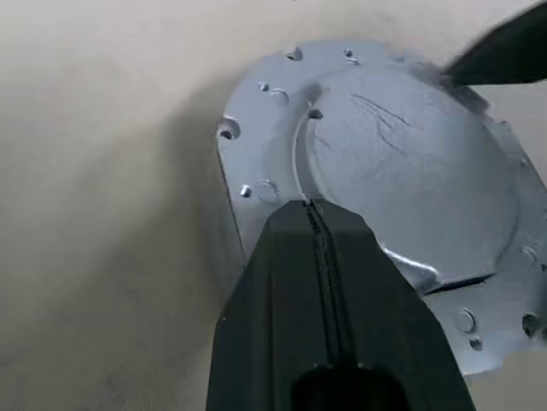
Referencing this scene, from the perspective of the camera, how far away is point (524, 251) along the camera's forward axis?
0.117 meters

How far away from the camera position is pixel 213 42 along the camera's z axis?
16.5 cm

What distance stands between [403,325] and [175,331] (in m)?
0.067

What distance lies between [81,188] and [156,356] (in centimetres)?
4.7

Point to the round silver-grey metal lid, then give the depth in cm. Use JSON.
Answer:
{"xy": [402, 187], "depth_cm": 11.5}

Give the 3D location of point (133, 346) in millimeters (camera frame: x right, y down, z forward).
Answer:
(-32, 32, 111)

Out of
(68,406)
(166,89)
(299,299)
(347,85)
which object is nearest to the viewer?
(299,299)

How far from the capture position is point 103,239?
0.120 meters

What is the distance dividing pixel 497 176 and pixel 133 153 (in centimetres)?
9.7

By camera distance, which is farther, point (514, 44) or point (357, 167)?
point (514, 44)

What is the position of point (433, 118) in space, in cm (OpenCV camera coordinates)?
(4.3, -2.3, 12.8)

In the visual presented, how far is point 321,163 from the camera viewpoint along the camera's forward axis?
11.2 centimetres

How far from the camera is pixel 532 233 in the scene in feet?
0.398

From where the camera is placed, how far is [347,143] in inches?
4.61

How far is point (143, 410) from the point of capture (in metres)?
0.106

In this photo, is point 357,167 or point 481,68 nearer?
point 357,167

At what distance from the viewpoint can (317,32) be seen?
187mm

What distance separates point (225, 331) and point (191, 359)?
0.175 feet
